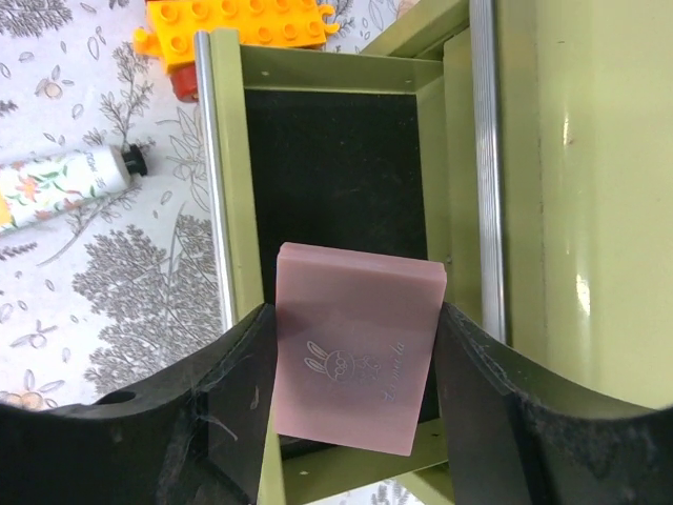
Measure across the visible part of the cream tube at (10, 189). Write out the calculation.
Physical size ≈ 3.0 cm
Edge pixels: (2, 166), (24, 226)
Size in pixels = √((24 − 2)² + (226 − 166)²) = 64 px
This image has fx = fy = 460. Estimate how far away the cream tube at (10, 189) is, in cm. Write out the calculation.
Depth = focal length × physical size / size in pixels = 460 × 3.0 / 64 = 21.6 cm
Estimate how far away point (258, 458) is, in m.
0.115
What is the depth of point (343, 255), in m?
0.137
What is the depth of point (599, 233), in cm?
16.0
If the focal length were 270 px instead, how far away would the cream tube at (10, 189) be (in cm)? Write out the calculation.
Depth = focal length × physical size / size in pixels = 270 × 3.0 / 64 = 12.7 cm
